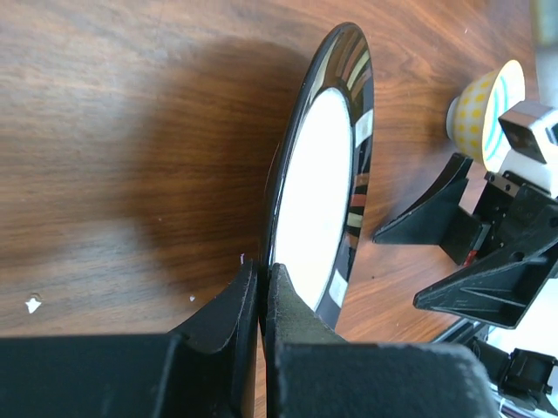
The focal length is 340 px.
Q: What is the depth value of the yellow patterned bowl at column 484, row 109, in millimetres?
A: 347
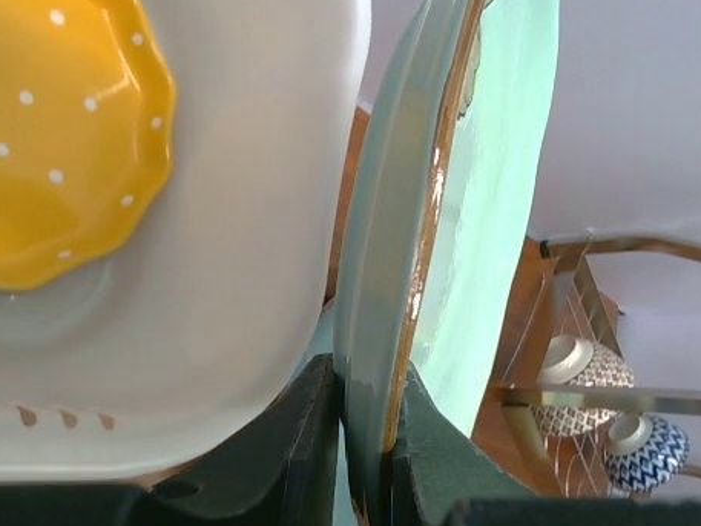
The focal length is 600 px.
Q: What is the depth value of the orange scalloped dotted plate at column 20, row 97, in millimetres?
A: 309
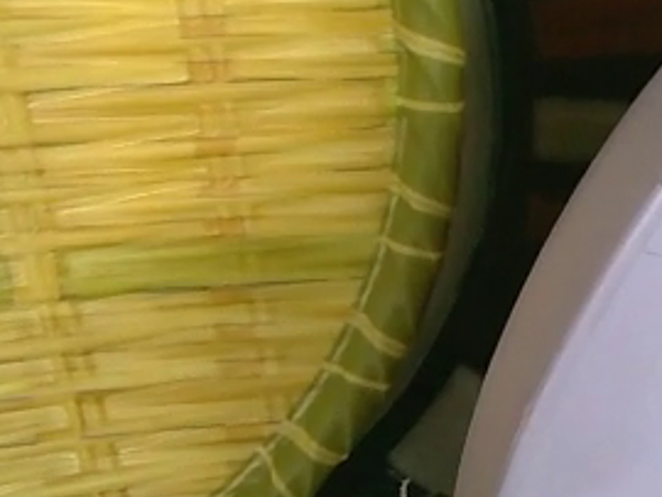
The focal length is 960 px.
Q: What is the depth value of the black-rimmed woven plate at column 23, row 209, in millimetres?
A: 145
